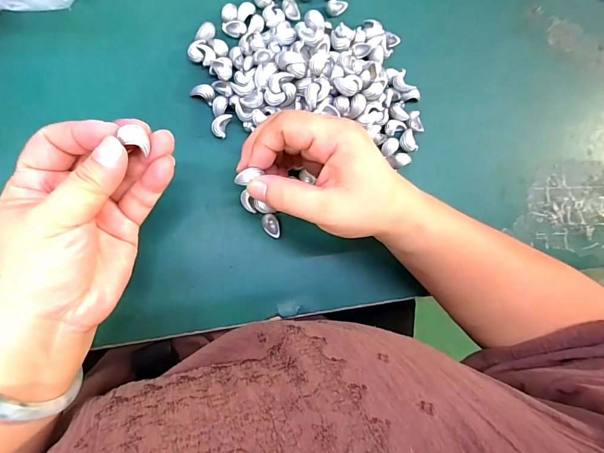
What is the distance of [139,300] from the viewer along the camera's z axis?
0.902 feet

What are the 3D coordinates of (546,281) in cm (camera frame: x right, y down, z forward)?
(17.2, 3.9, 28.0)

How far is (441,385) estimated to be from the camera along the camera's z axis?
0.198 metres

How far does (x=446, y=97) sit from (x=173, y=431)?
0.339 m

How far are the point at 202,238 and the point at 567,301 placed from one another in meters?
0.269

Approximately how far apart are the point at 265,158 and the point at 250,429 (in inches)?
6.06

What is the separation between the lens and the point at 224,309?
0.289 m

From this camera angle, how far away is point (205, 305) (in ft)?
0.938

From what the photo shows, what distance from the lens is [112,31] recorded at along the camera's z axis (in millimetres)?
292

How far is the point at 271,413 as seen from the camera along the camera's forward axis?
7.16 inches

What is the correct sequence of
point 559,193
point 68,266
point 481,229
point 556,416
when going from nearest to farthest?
1. point 68,266
2. point 556,416
3. point 481,229
4. point 559,193

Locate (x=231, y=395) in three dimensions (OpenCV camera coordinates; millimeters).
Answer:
(-37, 87, 188)

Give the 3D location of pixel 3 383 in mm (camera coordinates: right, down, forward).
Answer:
(-145, 76, 169)

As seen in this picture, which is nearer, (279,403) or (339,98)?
(279,403)

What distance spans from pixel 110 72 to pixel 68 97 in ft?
0.126

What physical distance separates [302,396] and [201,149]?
204mm

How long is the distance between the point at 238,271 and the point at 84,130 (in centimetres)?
15.4

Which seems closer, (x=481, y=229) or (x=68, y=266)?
(x=68, y=266)

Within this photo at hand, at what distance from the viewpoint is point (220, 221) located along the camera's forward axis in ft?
0.973

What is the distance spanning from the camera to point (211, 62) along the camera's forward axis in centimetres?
29.5

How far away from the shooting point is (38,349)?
6.95 inches

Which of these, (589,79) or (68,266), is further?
(589,79)

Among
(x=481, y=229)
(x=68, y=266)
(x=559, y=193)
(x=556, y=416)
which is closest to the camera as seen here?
(x=68, y=266)
